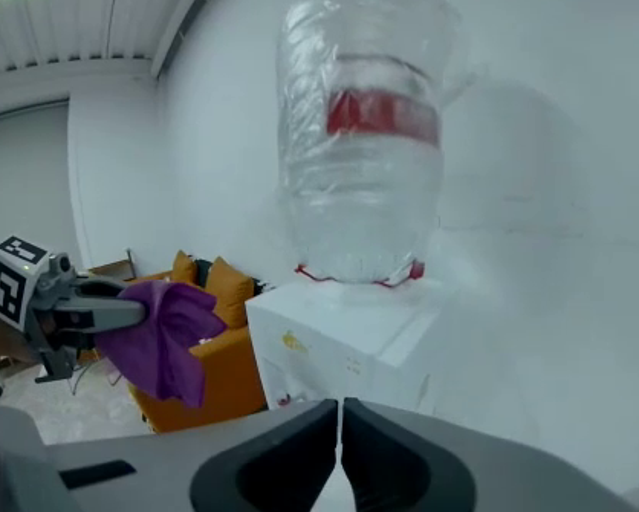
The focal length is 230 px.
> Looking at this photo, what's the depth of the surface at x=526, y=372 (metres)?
0.376
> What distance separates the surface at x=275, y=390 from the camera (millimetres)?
418
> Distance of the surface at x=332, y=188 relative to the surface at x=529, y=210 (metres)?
0.417
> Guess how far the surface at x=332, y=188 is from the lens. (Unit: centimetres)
28.4
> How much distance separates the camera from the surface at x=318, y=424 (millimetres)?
79
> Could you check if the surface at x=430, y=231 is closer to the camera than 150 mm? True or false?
false
